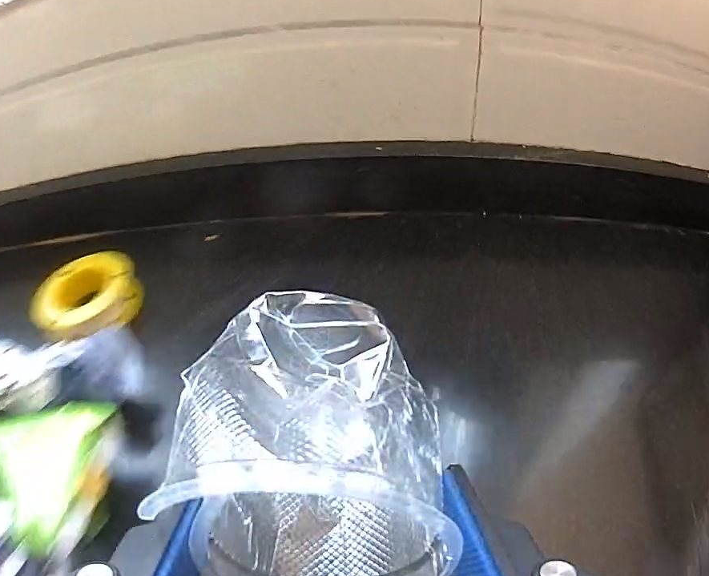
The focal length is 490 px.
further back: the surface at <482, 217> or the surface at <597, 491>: The surface at <482, 217>
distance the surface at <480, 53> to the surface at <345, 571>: 0.252m
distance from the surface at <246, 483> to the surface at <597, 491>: 0.153m
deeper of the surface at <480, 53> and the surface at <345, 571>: The surface at <480, 53>
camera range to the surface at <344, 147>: 0.280m
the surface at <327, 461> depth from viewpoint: 0.087m
